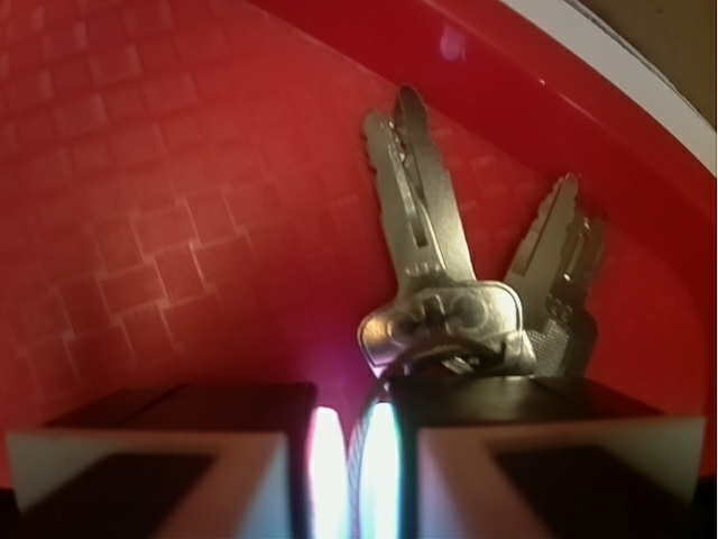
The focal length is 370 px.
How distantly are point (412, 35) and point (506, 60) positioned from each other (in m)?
0.021

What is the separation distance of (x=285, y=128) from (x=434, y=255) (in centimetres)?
4.2

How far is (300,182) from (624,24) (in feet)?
0.409

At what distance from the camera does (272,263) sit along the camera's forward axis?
76 millimetres

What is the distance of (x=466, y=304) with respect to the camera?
0.074m

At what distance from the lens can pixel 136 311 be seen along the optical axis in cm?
7.0

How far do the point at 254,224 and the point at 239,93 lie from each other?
0.029 m

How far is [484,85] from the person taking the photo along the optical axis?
8.1 centimetres

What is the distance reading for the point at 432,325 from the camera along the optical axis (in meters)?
0.073

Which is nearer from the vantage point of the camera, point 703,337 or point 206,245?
point 206,245

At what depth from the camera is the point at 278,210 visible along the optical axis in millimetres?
77

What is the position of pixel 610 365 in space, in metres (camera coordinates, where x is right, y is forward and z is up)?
(0.070, 0.092, -0.024)

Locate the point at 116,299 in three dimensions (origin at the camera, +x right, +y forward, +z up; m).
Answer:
(-0.043, 0.069, -0.005)

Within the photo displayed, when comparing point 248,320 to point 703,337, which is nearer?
point 248,320

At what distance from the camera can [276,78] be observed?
0.262ft

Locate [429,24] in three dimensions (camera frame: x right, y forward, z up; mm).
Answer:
(19, 76, 53)

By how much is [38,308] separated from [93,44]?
5.5 centimetres

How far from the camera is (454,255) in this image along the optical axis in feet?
0.251

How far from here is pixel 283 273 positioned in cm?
7.7
